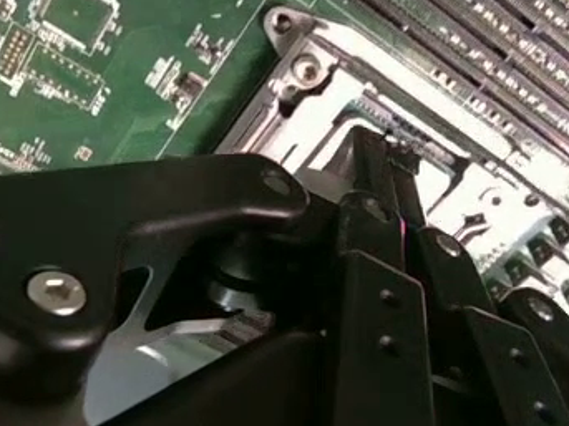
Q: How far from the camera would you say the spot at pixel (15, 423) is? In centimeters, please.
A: 7.0 cm
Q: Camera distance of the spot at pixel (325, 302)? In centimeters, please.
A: 9.7 cm
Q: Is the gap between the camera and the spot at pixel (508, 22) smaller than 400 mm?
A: Yes
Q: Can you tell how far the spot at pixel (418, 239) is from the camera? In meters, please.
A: 0.122 m
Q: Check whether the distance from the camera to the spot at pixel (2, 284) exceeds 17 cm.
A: No
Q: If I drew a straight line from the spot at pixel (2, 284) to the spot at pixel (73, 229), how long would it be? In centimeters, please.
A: 1.3 cm
